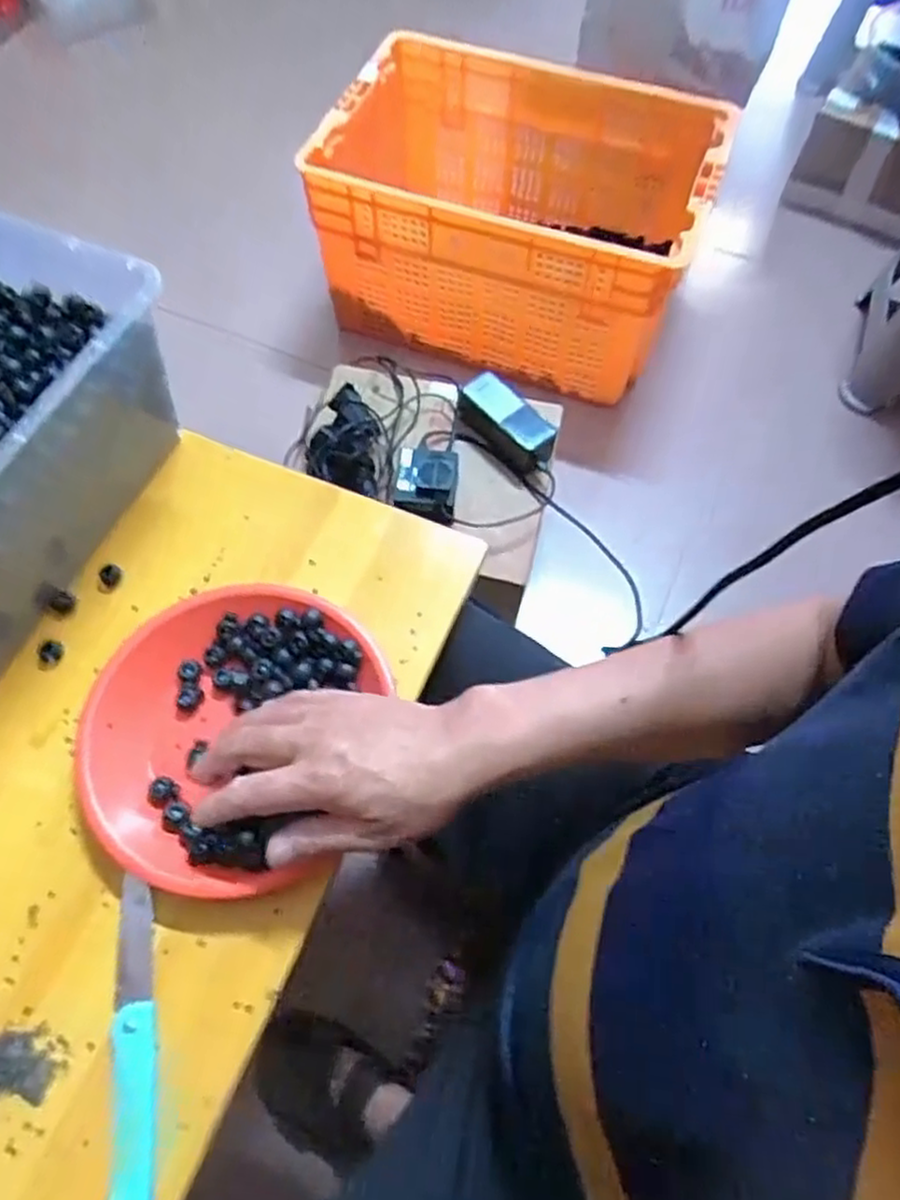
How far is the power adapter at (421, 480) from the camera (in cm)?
85.8
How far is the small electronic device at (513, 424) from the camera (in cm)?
90.4
